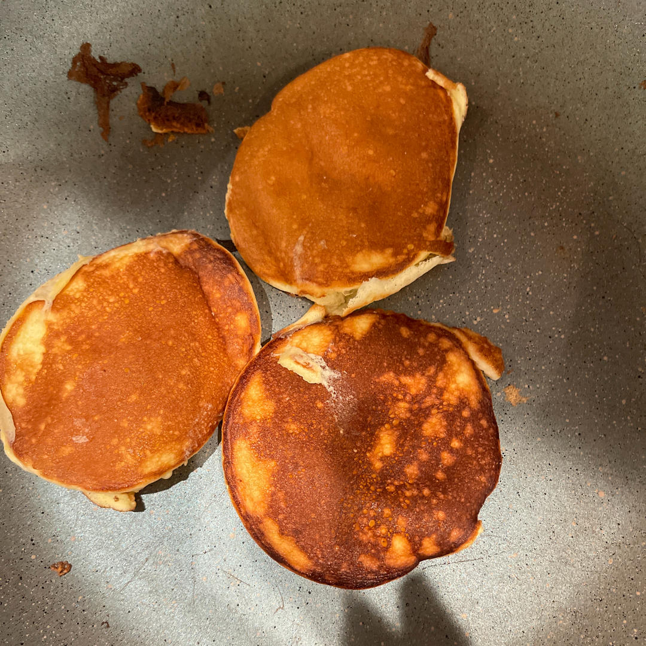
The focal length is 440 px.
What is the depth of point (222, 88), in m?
0.149
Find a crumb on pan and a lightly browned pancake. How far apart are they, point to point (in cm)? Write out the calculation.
Crumb on pan: pixel (101, 80), depth ~ 14.7 cm
Lightly browned pancake: pixel (363, 445), depth ~ 14.1 cm
Difference in the image plane ~ 14.8 cm
Depth difference = 14.7 - 14.1 = 0.6 cm
Total distance = sqrt(difference in the image plane**2 + depth difference**2) = sqrt(14.8**2 + 0.6**2) = 14.8 cm
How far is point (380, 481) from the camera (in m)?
0.141
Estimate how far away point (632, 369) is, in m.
0.161
